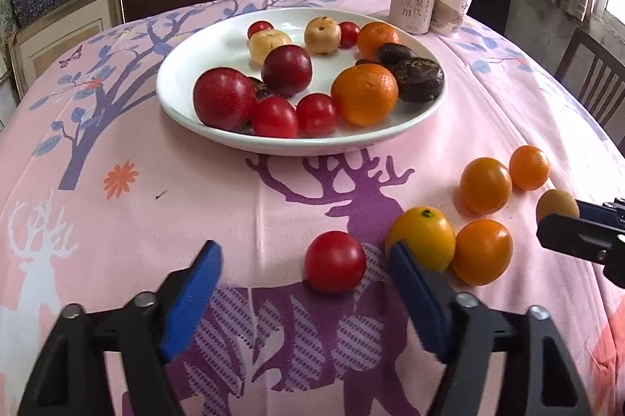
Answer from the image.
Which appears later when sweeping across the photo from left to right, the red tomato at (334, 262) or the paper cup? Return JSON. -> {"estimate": "the paper cup"}
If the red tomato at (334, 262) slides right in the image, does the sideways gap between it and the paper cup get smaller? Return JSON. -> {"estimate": "yes"}
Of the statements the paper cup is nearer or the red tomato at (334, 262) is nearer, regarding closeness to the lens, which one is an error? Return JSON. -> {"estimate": "the paper cup is nearer"}
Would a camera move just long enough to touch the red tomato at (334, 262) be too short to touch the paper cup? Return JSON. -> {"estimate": "yes"}
